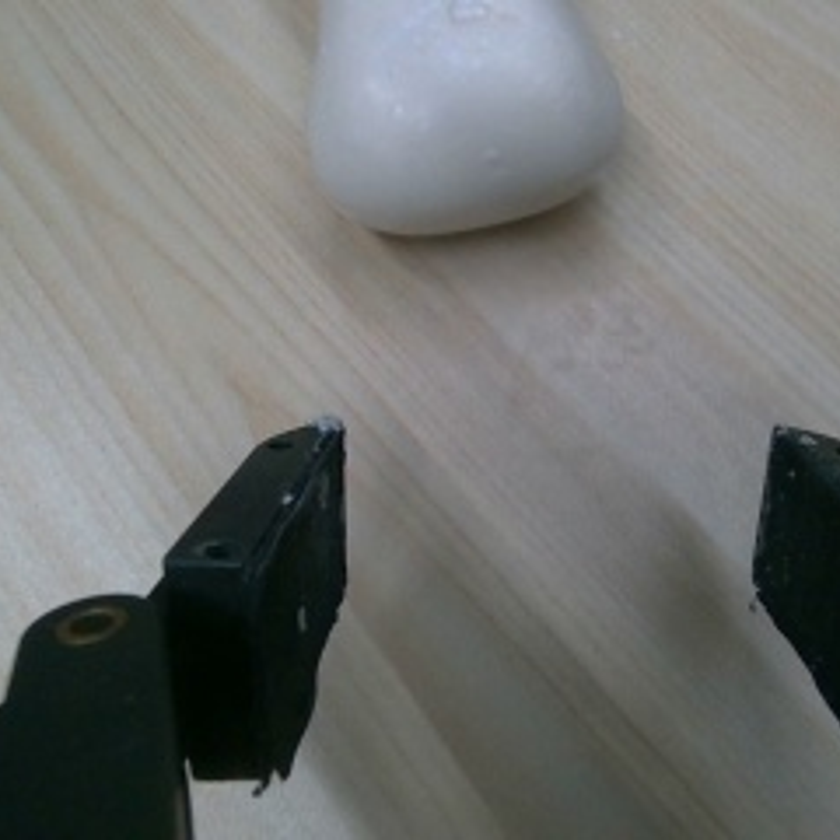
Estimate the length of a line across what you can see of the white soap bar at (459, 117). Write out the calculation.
Actual span ~ 5.0 cm
Endpoints: (309, 117), (621, 117)
Span in pixels = 621 - 309 = 312 px
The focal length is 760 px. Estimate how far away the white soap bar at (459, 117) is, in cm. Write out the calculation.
Depth = focal length * actual span / span in pixels = 760 * 5.0 / 312 = 12.2 cm
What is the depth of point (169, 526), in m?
0.124
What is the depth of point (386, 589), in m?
0.121
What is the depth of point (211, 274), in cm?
13.7
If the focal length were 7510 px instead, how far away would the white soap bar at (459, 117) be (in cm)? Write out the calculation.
Depth = focal length * actual span / span in pixels = 7510 * 5.0 / 312 = 120.4 cm
